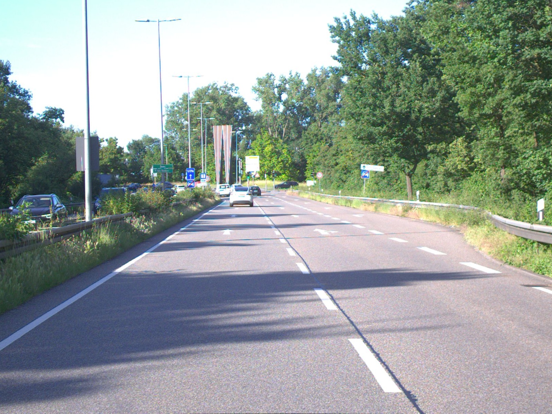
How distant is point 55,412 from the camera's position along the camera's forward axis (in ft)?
26.2

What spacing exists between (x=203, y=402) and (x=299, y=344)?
9.93 feet

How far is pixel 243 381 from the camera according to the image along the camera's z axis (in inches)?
365

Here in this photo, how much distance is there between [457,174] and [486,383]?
6025 cm

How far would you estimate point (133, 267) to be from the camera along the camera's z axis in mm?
22219

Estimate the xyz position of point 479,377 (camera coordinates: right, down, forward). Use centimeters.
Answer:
(162, 135, 945)

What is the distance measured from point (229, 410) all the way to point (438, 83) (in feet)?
192

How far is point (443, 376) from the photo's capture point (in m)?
9.46

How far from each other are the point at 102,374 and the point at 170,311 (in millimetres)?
4778

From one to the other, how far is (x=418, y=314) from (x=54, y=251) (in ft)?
28.6

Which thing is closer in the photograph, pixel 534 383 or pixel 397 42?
pixel 534 383

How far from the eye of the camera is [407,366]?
10028mm

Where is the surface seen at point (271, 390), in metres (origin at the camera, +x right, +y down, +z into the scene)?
(-0.03, 1.36, 8.83)

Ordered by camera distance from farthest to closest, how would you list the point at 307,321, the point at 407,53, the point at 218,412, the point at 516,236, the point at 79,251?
1. the point at 407,53
2. the point at 516,236
3. the point at 79,251
4. the point at 307,321
5. the point at 218,412

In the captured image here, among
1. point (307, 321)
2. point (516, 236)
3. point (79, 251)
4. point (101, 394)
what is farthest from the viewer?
point (516, 236)

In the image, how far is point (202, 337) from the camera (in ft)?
39.3

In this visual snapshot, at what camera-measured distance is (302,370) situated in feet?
32.3

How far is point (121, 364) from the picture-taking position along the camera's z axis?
33.3 ft

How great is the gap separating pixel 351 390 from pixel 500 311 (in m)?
5.92

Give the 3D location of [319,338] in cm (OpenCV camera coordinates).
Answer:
(44, 131, 1186)

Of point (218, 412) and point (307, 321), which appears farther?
point (307, 321)

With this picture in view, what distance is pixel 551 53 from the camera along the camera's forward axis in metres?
36.8
